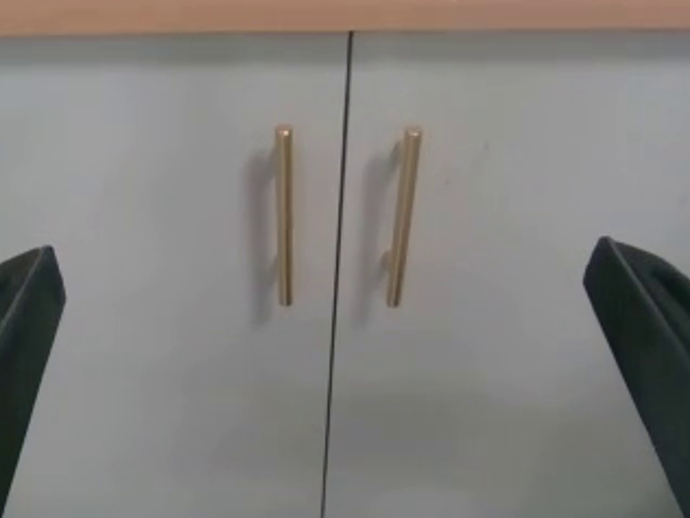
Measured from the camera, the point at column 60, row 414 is twenty-four inches away.
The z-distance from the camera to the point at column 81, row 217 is nineteen inches.
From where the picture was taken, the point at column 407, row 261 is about twenty-one inches away.
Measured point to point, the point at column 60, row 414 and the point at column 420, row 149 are sixteen inches apart.
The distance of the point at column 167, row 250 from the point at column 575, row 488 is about twenty inches.
